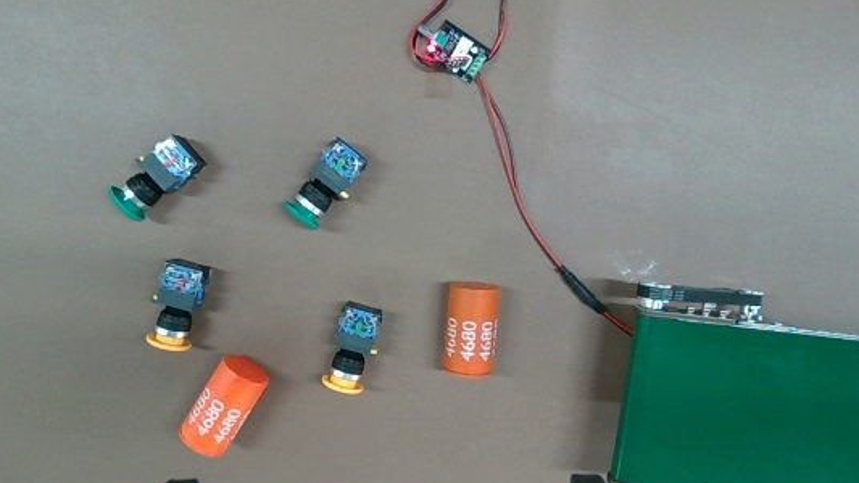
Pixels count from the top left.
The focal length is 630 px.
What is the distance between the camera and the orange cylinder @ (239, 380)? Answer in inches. 21.3
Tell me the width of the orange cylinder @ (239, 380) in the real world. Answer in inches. 1.8
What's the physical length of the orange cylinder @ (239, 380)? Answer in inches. 3.6
